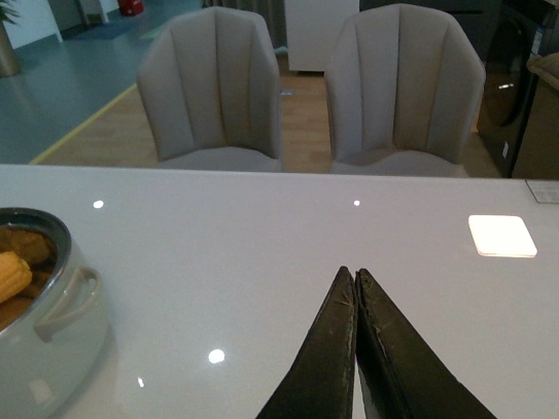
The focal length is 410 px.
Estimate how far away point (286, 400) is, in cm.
6.2
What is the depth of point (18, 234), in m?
0.466
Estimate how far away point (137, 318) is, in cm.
51.7
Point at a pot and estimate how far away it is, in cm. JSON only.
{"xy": [43, 354], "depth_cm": 37.0}
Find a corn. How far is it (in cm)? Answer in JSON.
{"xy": [11, 275], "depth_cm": 46.4}
